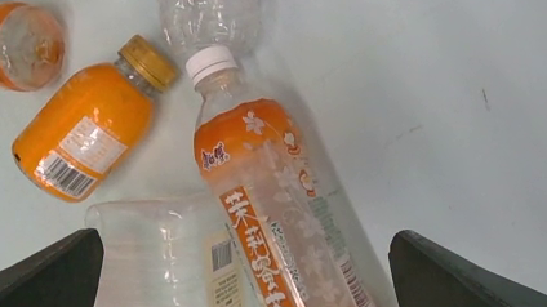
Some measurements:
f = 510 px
[request] To help someone find the orange bottle at column 89, row 127, should I tell them to look right of the orange-labelled bottle at column 3, row 44 in the image?
a) no
b) yes
[reply] b)
[request] Would a gripper moving from the orange bottle at column 89, row 127 to the orange-labelled bottle at column 3, row 44 need to go leftward in the frame?
a) yes
b) no
[reply] a)
